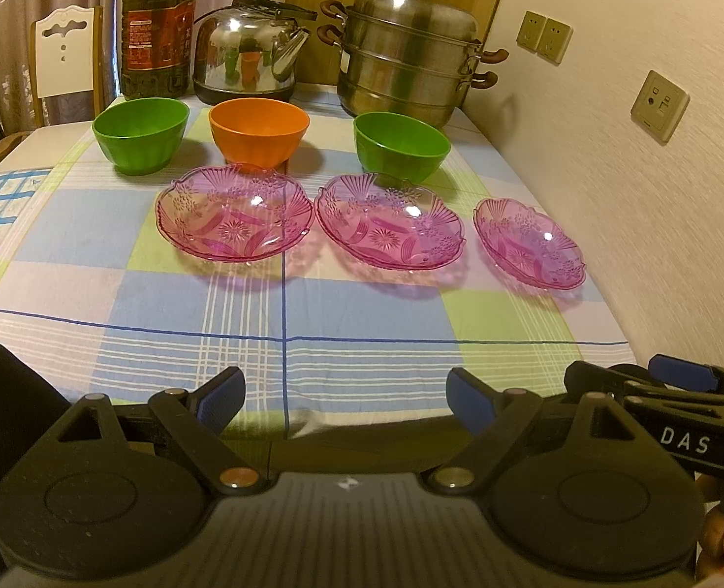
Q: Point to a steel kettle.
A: column 249, row 60
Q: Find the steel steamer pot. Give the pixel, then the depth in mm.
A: column 407, row 55, 557 millimetres
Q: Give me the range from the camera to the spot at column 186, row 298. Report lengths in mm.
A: 334
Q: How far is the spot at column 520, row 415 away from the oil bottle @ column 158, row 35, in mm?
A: 774
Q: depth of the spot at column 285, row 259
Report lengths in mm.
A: 397
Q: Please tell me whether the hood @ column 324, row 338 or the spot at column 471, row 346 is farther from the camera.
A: No hood in this image.
